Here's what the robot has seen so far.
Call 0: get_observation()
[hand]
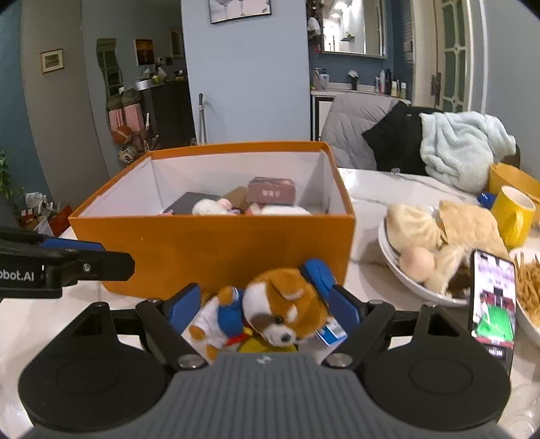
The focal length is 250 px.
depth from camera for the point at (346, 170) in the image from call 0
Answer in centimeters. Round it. 56 centimeters
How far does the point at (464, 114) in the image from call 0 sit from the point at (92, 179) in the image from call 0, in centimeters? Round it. 280 centimeters
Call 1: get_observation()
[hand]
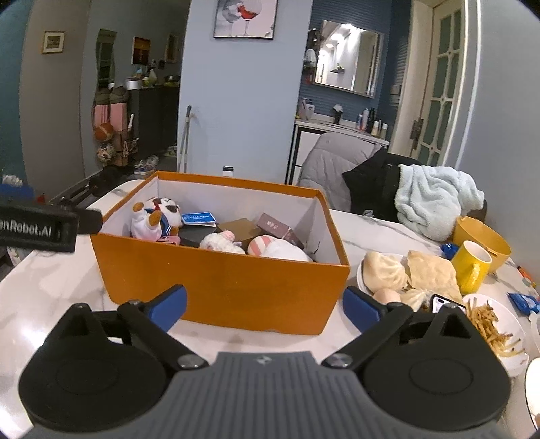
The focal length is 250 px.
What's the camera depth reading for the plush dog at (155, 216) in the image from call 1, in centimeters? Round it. 31 centimeters
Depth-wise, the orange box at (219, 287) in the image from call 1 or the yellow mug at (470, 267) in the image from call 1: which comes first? the orange box
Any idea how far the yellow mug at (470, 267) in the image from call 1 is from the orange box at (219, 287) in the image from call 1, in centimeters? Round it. 45 centimeters
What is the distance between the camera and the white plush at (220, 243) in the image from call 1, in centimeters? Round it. 32 centimeters
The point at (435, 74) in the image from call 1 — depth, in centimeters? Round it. 129 centimeters
